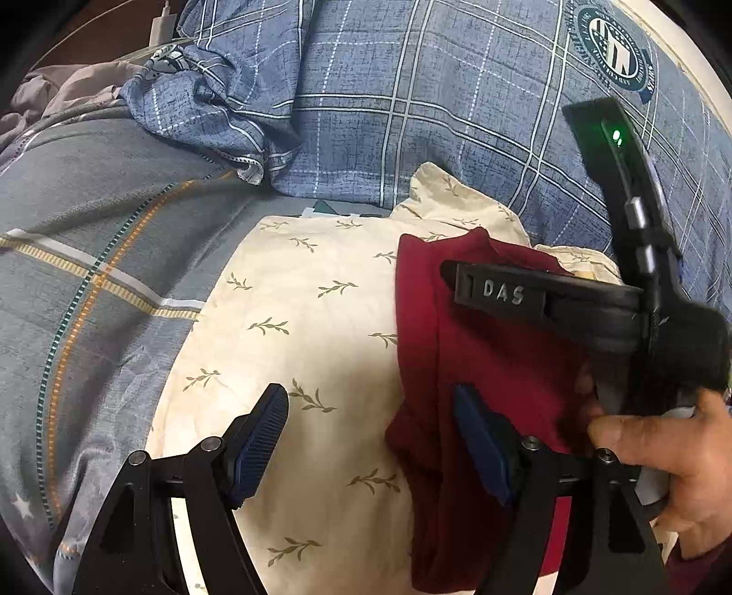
Is the spot at pixel (437,492) set back farther from the camera than the cream cloth at (292,320)? Yes or no?
No
Check if the spot at pixel (498,114) is closer to camera than the spot at pixel (318,467). Yes or no?
No
Report the depth value at the spot at pixel (267,295). Round it.
17 cm
At what distance from the camera does the spot at pixel (399,202) appear? Round it.
28 cm
So how far away from us is the spot at pixel (225,232) in this picture? Round it.
22 cm
how far away is the spot at pixel (402,398) from the camera in this shot
Round it.
14 cm
